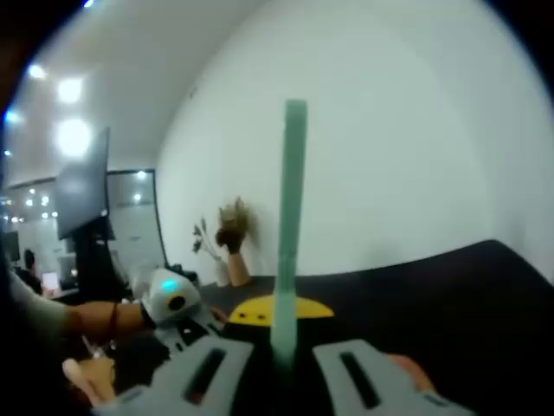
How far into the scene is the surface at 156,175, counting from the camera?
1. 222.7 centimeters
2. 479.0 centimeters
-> 1.
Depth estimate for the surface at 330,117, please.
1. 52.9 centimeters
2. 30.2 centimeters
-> 1.
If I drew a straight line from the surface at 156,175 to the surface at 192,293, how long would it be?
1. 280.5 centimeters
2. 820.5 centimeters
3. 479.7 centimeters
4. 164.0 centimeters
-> 1.
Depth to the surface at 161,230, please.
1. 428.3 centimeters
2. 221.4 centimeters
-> 2.
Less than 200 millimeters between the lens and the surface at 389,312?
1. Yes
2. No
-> 2.
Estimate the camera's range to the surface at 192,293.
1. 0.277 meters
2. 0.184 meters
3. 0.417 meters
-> 2.
